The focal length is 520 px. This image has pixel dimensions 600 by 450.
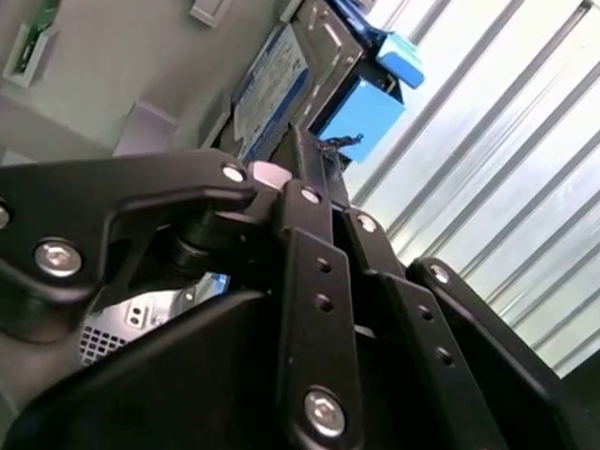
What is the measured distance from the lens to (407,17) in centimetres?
31.7

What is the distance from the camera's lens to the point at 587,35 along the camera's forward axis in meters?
0.336

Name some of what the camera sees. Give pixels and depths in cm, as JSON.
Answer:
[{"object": "disk", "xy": [300, 84], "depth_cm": 20.6}]

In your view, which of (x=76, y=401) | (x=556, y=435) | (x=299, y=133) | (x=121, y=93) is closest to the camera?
(x=76, y=401)

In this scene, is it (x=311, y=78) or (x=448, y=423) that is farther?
(x=311, y=78)

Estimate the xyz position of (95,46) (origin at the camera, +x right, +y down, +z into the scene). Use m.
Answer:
(-0.123, -0.108, 0.299)

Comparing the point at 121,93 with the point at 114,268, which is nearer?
the point at 114,268

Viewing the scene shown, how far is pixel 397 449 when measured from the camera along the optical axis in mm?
75

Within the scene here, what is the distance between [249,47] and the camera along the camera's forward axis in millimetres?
309

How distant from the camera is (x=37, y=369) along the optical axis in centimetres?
6.6

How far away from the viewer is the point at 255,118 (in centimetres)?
24.4

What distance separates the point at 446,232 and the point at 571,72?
0.142 metres

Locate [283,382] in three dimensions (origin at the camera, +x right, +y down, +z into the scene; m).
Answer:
(-0.002, 0.020, 0.067)

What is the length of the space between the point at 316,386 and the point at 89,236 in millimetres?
40

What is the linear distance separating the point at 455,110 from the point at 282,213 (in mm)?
277

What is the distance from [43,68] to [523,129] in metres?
0.321

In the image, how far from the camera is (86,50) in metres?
0.299

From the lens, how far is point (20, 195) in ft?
0.250
